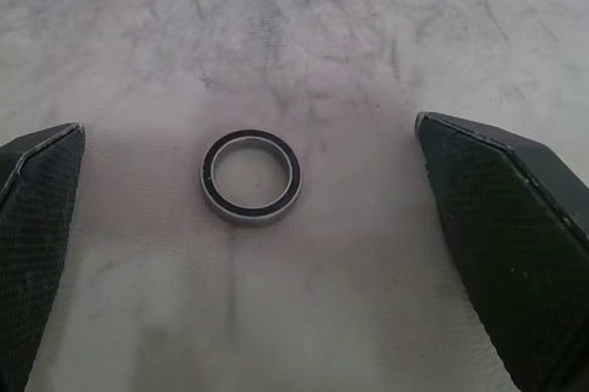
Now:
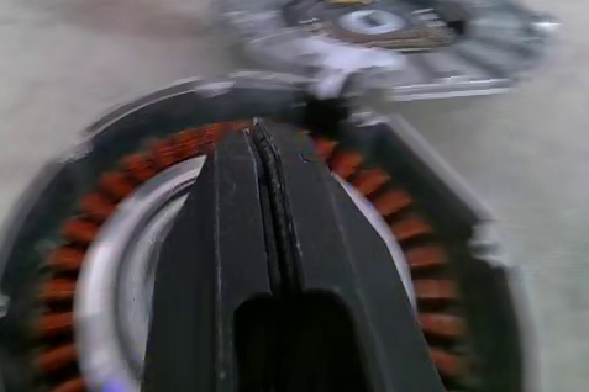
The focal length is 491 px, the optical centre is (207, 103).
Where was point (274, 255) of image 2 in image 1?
on the gripper
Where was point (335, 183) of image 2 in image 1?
on the gripper
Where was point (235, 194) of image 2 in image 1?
on the gripper
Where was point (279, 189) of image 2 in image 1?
on the gripper
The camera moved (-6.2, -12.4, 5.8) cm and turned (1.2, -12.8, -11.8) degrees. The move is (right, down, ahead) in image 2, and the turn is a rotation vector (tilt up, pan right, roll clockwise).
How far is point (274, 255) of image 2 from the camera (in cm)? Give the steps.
Match in image 1: it moves with the camera, so can't triangulate
Estimated depth: about 6.3 cm
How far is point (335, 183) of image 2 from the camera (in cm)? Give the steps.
Match in image 1: it moves with the camera, so can't triangulate
Estimated depth: about 7.4 cm
